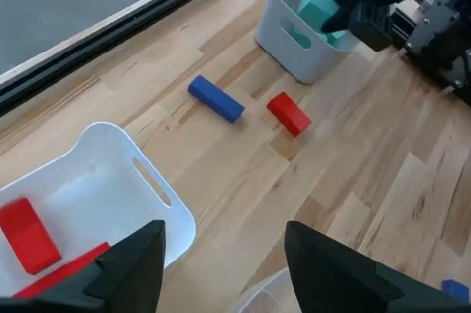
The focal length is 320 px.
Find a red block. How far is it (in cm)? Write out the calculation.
Location: (284, 108)
Edge pixels: (273, 98), (304, 129)
Size in pixels = sqrt((304 - 273)^2 + (129 - 98)^2) = 44 px
Real size ≈ 6.0 cm
Distance from the camera = focal length * real size / size in pixels = 320 * 6.0 / 44 = 43.6 cm
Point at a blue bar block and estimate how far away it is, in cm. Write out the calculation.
Location: (204, 90)
Edge pixels: (193, 82), (239, 116)
Size in pixels = sqrt((239 - 193)^2 + (116 - 82)^2) = 57 px
Real size ≈ 7.5 cm
Distance from the camera = focal length * real size / size in pixels = 320 * 7.5 / 57 = 42.1 cm
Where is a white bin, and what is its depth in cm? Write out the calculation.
Location: (308, 62)
Edge pixels: (263, 17), (335, 63)
Size in pixels = sqrt((335 - 263)^2 + (63 - 17)^2) = 85 px
Real size ≈ 12.5 cm
Distance from the camera = focal length * real size / size in pixels = 320 * 12.5 / 85 = 47.1 cm
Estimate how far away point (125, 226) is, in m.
0.336
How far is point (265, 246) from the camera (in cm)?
37.1
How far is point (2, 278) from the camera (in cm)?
28.7
